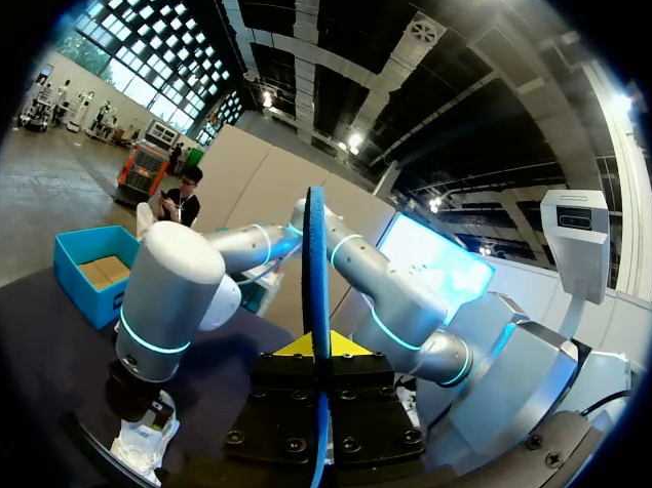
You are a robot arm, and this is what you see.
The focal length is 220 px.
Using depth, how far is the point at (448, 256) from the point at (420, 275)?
about 0.30 m
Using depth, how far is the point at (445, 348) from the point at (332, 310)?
about 1.92 m
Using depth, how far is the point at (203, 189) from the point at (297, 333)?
about 2.01 m
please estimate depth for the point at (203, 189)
about 2.26 m
